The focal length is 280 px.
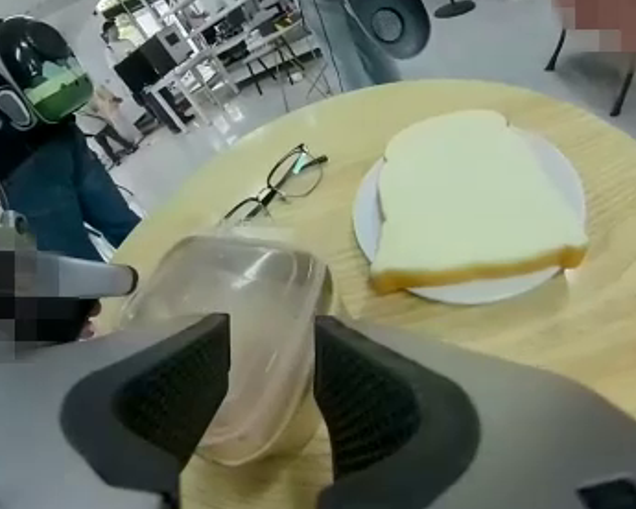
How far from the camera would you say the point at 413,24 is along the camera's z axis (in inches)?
34.03

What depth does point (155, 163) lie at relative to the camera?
10.064 ft

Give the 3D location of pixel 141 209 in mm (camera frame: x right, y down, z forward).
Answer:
(-1770, -385, 2434)

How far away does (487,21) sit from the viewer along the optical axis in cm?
159.4

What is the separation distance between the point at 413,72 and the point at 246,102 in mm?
1962

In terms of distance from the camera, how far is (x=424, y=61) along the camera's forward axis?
1.64 metres

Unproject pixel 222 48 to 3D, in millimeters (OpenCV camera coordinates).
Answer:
(-1143, -2508, 2675)

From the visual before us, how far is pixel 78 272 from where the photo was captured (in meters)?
0.15

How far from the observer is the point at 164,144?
3.33 m

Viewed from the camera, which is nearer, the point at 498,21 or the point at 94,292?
the point at 94,292

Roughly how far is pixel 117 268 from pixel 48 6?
5.40 meters

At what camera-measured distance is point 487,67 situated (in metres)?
1.33

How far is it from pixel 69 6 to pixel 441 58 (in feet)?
17.05

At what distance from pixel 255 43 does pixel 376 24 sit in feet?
3.04

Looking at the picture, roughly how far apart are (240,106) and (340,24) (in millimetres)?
2174

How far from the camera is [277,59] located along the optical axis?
2.65 m

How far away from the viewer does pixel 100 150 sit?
397.1 cm

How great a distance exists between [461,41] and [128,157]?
513.7 centimetres

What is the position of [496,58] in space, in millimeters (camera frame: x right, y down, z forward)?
(1175, -1122, 1337)
